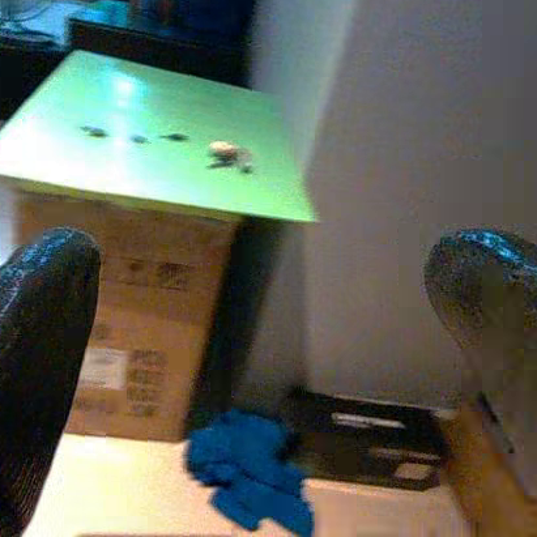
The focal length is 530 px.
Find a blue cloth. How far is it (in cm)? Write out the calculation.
Location: (250, 486)
Edges: (211, 493), (294, 465)
Size in the image = sqrt((294 - 211)**2 + (493 - 465)**2) = 88 px
Actual size ~ 16.4 cm
Distance = focal length * actual size / size in the image = 530 * 16.4 / 88 = 98.8 cm
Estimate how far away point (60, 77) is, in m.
0.985
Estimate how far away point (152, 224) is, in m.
0.755
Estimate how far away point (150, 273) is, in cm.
79.6
